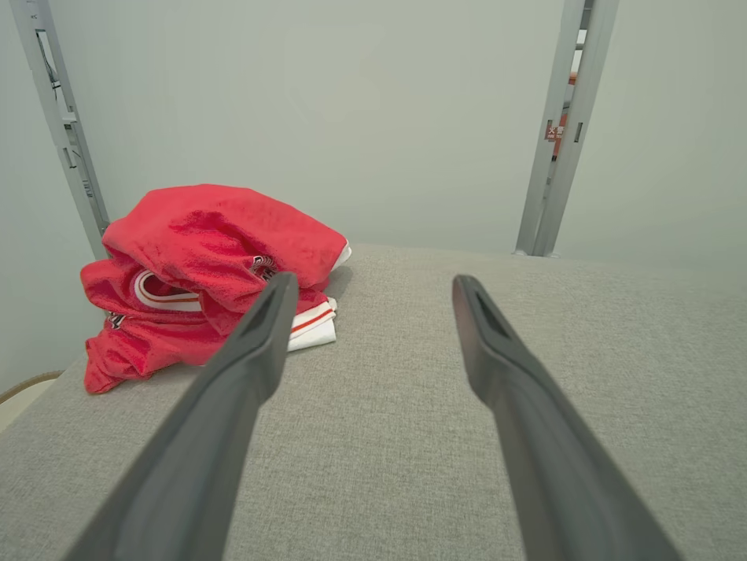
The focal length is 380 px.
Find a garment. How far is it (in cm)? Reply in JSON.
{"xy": [203, 271], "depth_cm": 26.8}
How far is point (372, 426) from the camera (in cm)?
26.6
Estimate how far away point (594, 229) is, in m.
0.747
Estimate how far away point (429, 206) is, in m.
0.781
